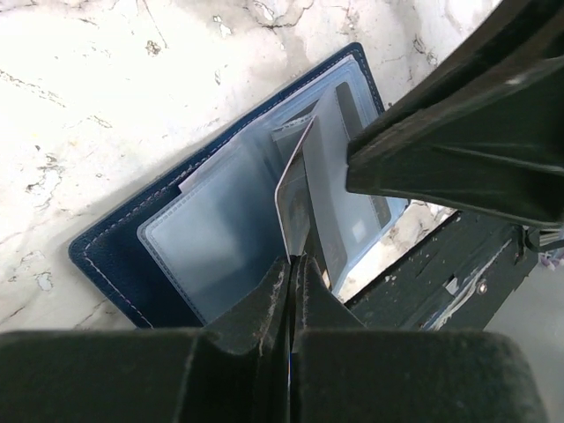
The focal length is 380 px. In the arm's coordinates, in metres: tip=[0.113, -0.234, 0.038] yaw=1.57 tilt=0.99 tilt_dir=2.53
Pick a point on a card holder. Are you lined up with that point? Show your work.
Card holder: at (109, 256)
Where the gripper would land if lowered straight down: (257, 253)
Gap right in the picture: about -0.059 m
Gap up in the picture: about 0.008 m
Picture right, in the arm's axes = (cos(yaw), sin(yaw)) = (cos(1.57), sin(1.57)) = (0.001, 1.000)
Picture up, in the arm's axes = (-sin(yaw), cos(yaw)) = (-1.000, 0.001)
Move = gap right * picture right + gap up * picture up = -0.059 * (0.001, 1.000) + 0.008 * (-1.000, 0.001) = (-0.008, -0.059) m
Goal = tip + move = (0.113, -0.234) + (-0.008, -0.059) = (0.105, -0.293) m
Distance to move = sqrt((-0.008)^2 + (-0.059)^2) = 0.060 m
Lined up (within 0.02 m)? 0.060 >= 0.02, so no
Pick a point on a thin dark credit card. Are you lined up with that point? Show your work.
Thin dark credit card: at (293, 189)
Where the gripper would land if lowered straight down: (257, 253)
Gap right in the picture: about 0.005 m
Gap up in the picture: about 0.028 m
Picture right, in the arm's axes = (cos(yaw), sin(yaw)) = (cos(1.57), sin(1.57)) = (0.001, 1.000)
Picture up, in the arm's axes = (-sin(yaw), cos(yaw)) = (-1.000, 0.001)
Move = gap right * picture right + gap up * picture up = 0.005 * (0.001, 1.000) + 0.028 * (-1.000, 0.001) = (-0.028, 0.005) m
Goal = tip + move = (0.113, -0.234) + (-0.028, 0.005) = (0.085, -0.229) m
Distance to move = sqrt((-0.028)^2 + 0.005^2) = 0.028 m
Lined up (within 0.02 m)? 0.028 >= 0.02, so no
